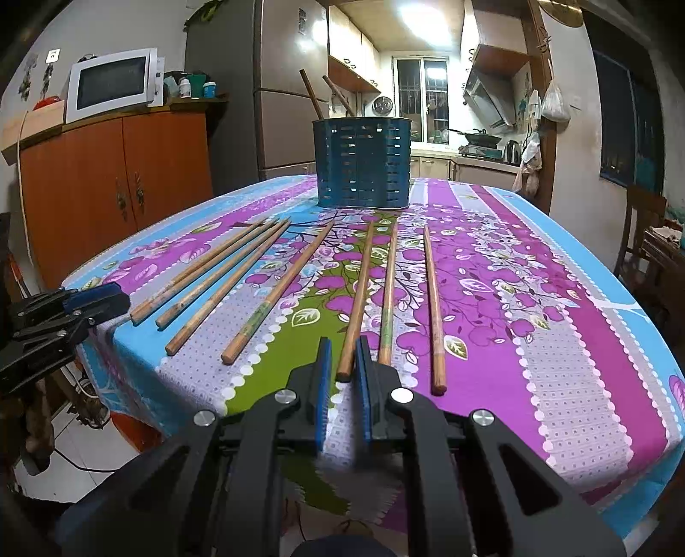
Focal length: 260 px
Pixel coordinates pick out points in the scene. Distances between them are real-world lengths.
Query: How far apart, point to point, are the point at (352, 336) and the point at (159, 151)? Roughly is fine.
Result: 1038 millimeters
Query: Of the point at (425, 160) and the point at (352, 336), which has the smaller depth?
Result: the point at (352, 336)
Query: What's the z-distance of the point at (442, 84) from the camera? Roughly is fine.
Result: 2656 millimeters
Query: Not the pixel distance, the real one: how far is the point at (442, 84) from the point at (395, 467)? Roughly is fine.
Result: 4044 millimeters
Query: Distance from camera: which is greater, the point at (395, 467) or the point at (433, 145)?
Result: the point at (433, 145)
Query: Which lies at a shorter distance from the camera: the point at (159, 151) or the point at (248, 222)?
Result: the point at (248, 222)
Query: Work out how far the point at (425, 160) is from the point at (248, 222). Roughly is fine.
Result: 3036 millimeters
